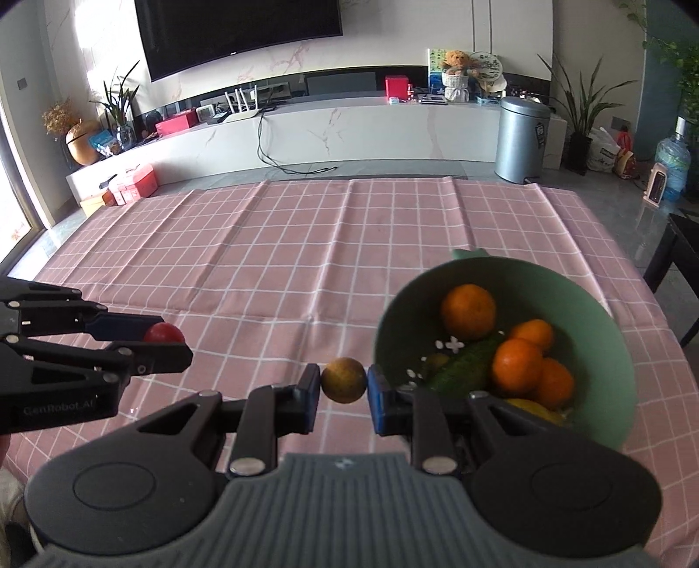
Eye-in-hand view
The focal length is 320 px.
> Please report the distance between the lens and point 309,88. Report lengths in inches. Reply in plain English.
The camera sees point 309,88 at a depth of 65.5 in.
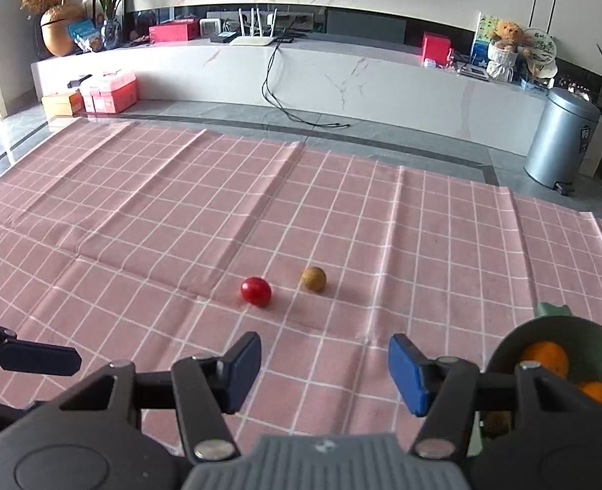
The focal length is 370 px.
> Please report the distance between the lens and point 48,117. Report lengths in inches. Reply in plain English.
The camera sees point 48,117 at a depth of 71.9 in.
